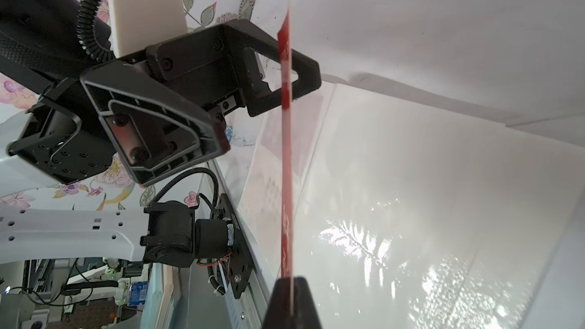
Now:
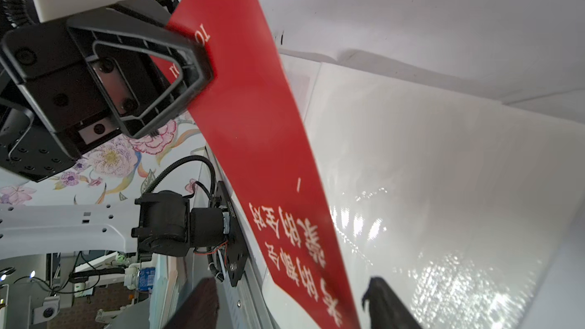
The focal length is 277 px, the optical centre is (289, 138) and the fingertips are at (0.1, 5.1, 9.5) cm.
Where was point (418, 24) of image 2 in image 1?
[427, 54]
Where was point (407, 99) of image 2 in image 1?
[416, 119]
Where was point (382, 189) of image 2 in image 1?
[395, 200]
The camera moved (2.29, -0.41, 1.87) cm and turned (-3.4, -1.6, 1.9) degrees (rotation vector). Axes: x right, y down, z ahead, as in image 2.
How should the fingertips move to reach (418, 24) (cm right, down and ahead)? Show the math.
Same point in image 1: (427, 54)
Lens distortion: small
Corrected for the turn = (427, 54) rotated by (3.4, 1.6, -1.9) degrees = (437, 29)
Shift in x = 437 - 418 = 19 px
Pixels from centre = 437 - 289 = 148 px
Depth = (focal length * move right - pixels from centre * move ahead) / shift = (277 * 2.29 - 148 * 1.87) / 19 = (634.33 - 276.76) / 19 = 357.57 / 19 = 18.8 cm
Right of the camera: about 8.8 cm
Down from the camera: about -7.2 cm
From the fingertips = (right, down, depth) - fingertips = (8.8, -7.2, 18.8) - (0.1, 5.1, 9.5) = (8.7, -12.3, 9.3) cm
If I closed now, would that point be between the fingertips? no
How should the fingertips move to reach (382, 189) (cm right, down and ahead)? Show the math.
Same point in image 1: (395, 200)
Lens distortion: small
Corrected for the turn = (395, 200) rotated by (3.4, 1.6, -1.9) degrees = (404, 180)
Shift in x = 404 - 382 = 22 px
Pixels from centre = 404 - 289 = 115 px
Depth = (focal length * move right - pixels from centre * move ahead) / shift = (277 * 2.29 - 115 * 1.87) / 22 = (634.33 - 215.05) / 22 = 419.28 / 22 = 19.1 cm
Right of the camera: about 6.4 cm
Down from the camera: about 3.2 cm
From the fingertips = (right, down, depth) - fingertips = (6.4, 3.2, 19.1) - (0.1, 5.1, 9.5) = (6.3, -1.9, 9.6) cm
If I closed now, would that point be between the fingertips? no
